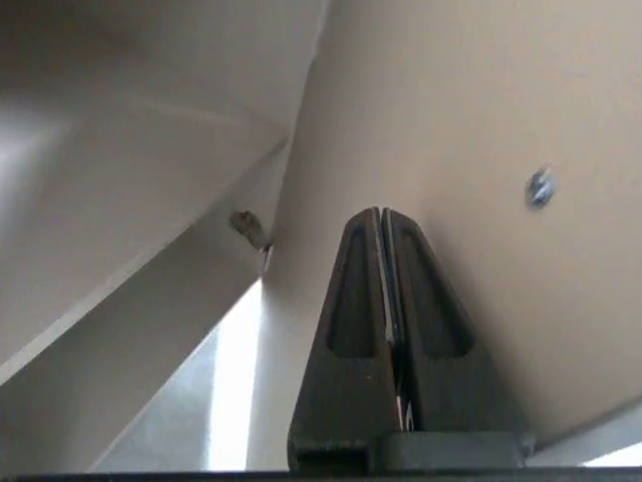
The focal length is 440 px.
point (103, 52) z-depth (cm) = 48.5
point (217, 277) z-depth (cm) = 65.2
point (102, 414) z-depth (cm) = 50.0
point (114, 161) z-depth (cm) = 38.9
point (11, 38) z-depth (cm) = 46.4
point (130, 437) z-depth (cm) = 63.6
